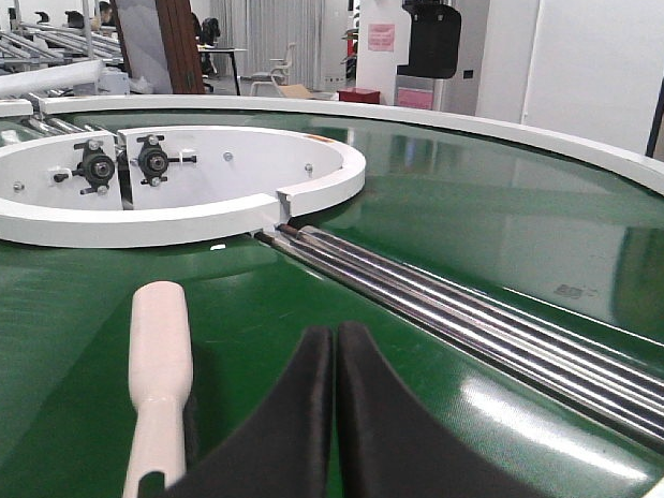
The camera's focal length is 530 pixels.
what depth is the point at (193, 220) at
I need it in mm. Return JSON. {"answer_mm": 625}
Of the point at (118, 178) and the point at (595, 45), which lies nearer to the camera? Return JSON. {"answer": "point at (118, 178)"}
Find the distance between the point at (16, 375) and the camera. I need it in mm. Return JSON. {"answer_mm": 404}
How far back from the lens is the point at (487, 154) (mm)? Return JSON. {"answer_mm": 1165}
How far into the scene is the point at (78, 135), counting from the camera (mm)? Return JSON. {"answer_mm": 1008}
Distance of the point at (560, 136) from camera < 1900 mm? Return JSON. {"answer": true}
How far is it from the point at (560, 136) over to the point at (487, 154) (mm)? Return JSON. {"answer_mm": 182}
